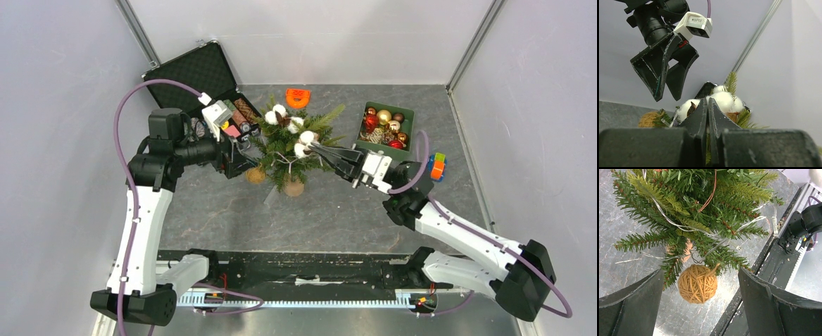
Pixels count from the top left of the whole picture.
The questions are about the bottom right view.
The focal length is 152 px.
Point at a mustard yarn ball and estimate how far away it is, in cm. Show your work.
Location: (697, 284)
Endpoints: (677, 283), (717, 283)
Size in pixels = 717 - 677 = 40 px
Real size ≈ 5.3 cm
Depth = focal length × real size / size in pixels = 152 × 5.3 / 40 = 20.1 cm
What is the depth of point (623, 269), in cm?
41.7
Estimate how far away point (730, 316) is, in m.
0.456
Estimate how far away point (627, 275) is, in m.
0.415
